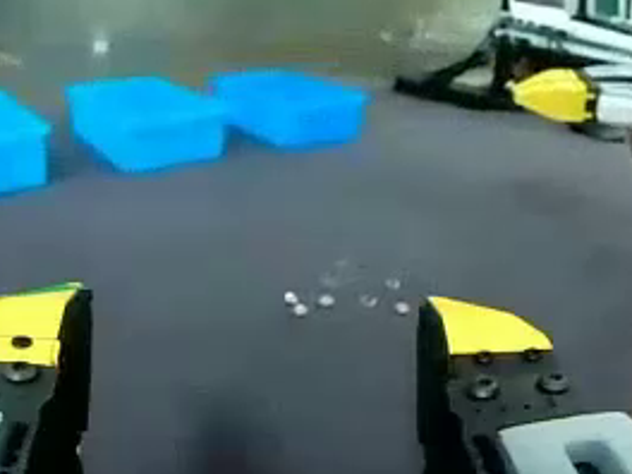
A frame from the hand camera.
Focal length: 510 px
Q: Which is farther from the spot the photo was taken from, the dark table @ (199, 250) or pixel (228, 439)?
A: the dark table @ (199, 250)
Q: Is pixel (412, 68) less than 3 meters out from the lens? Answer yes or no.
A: yes
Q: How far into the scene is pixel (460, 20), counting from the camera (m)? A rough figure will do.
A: about 1.23 meters
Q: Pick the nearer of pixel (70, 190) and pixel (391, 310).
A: pixel (391, 310)
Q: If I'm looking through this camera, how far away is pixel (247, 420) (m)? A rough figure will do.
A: about 0.21 meters
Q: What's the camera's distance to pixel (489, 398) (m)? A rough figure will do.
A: about 0.08 meters
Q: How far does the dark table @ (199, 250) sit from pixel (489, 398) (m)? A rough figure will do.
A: about 0.28 meters
